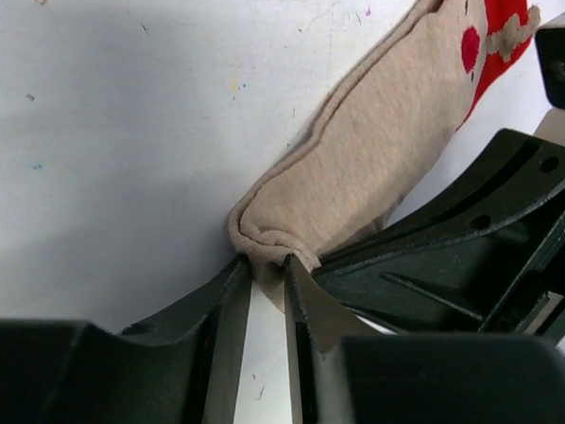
### Compared to the spot at pixel (6,99), how much farther from the lens is the spot at pixel (382,122)?
[A] 9 centimetres
[B] 4 centimetres
A

### The spot at pixel (377,80) from the spot at pixel (382,122), distance?
[A] 3 centimetres
[B] 2 centimetres
B

### Identify whichever of the spot at pixel (194,95) and the spot at pixel (282,406) lies farther from the camera.
[A] the spot at pixel (282,406)
[B] the spot at pixel (194,95)
A

### camera to the spot at pixel (196,298) longer than camera to the spot at pixel (377,80)?
[A] No
[B] Yes
A

### how far away is the spot at pixel (494,344) from the camera in this shot
[A] 3 centimetres
[B] 2 centimetres
A

